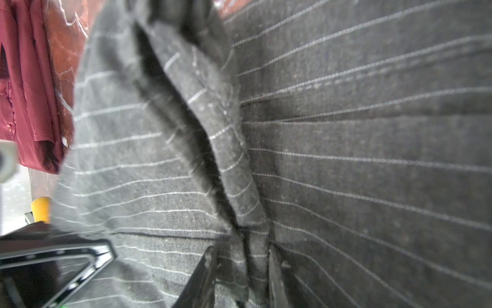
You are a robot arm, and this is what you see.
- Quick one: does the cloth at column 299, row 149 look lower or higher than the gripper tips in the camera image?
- The cloth at column 299, row 149 is higher in the camera image.
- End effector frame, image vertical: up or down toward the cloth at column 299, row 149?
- To line up on the cloth at column 299, row 149, the camera view shows the gripper should go up.
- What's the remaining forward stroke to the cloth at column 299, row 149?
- The along-axis distance from the fingertips to the cloth at column 299, row 149 works out to 0.8 cm.
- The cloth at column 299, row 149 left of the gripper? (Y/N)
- N
